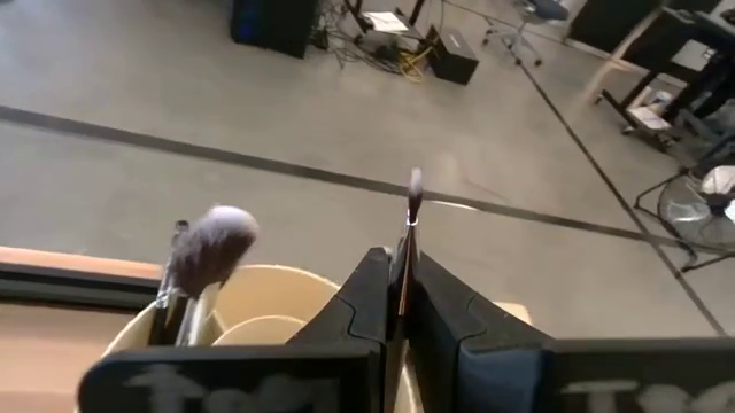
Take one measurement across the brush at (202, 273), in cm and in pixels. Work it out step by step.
True span ≈ 2.7 cm
Edge pixels: (171, 256), (222, 284)
Apparent span = √((222 − 171)² + (284 − 256)²) = 58 px
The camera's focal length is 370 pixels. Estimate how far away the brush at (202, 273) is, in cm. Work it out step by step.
Distance = focal length × true span / apparent span = 370 × 2.7 / 58 = 17.2 cm
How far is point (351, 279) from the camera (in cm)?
8.4
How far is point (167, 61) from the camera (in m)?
1.891
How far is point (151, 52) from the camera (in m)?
1.900
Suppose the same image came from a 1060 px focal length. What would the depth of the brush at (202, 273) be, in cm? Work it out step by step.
Distance = focal length × true span / apparent span = 1060 × 2.7 / 58 = 49.3 cm
